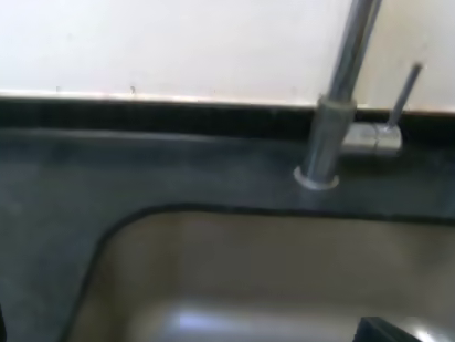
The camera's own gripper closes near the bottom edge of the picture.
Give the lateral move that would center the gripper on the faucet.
Best guess: 6.1 inches right.
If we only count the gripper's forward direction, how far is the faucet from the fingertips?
11.2 inches.
